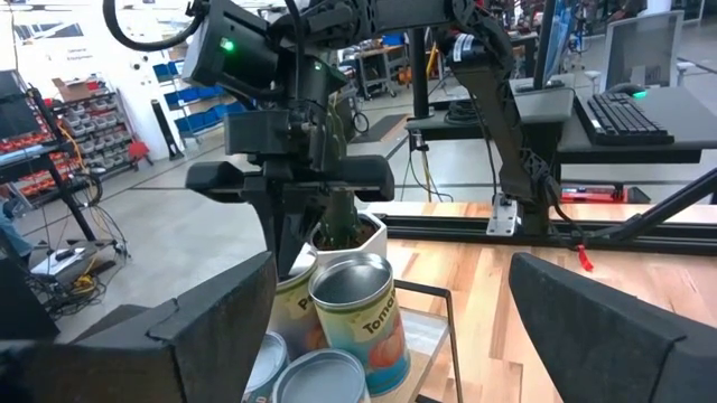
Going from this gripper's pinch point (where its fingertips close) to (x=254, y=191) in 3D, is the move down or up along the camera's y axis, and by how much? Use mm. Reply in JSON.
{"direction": "up", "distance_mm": 30}

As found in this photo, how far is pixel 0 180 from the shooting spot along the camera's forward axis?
99.50 inches

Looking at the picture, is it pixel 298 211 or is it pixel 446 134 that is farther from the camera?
pixel 446 134

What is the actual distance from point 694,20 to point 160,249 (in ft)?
22.027

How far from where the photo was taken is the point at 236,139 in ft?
0.909

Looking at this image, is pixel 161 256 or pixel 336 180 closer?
pixel 336 180

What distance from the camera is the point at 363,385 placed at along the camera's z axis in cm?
24.2

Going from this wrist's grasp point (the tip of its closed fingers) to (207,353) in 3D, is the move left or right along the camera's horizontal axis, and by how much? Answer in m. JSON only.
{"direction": "left", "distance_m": 0.040}

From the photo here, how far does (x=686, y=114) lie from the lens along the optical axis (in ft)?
3.204

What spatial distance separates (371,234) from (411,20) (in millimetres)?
315

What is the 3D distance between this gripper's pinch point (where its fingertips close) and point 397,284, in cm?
27.3

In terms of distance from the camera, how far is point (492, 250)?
701 millimetres

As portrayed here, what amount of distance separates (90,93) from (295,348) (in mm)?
6161

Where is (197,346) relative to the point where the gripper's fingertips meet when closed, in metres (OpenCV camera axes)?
(-0.040, 0.007, -0.044)

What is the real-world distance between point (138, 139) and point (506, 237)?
6.133m

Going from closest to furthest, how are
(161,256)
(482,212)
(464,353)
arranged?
(464,353) < (482,212) < (161,256)

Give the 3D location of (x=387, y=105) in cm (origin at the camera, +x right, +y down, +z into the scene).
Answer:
(41.2, -161.2, 590.1)

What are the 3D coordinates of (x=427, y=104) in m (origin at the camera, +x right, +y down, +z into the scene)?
(0.208, -0.318, 1.150)

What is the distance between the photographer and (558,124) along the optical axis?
94.6 centimetres

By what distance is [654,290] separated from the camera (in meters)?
0.531

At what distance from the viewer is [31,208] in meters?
3.762

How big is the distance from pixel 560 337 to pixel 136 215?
4565mm

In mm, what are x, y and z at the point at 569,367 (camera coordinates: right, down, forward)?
(47, 37, 81)

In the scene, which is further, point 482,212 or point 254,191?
point 482,212

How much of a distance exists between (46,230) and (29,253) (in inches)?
30.27

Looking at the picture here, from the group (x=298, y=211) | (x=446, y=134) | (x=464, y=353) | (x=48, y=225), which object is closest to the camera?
(x=298, y=211)

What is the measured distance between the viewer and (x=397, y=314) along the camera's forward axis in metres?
0.286
